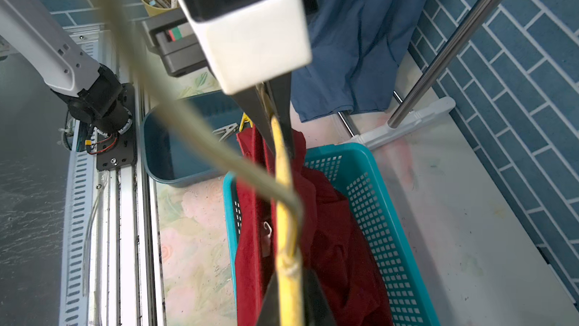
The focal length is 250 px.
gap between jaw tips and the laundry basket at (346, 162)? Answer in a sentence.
The Euclidean distance from the gripper fingertips to the laundry basket is 38.2 cm.
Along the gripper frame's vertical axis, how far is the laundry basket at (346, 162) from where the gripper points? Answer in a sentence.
The up/down offset of the laundry basket at (346, 162) from the tool axis, in the gripper's frame, is 15.2 cm down.
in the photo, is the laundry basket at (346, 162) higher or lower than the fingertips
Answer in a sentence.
The laundry basket at (346, 162) is higher in the photo.
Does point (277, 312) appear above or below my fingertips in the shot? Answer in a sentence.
In the shot, point (277, 312) is below the fingertips.
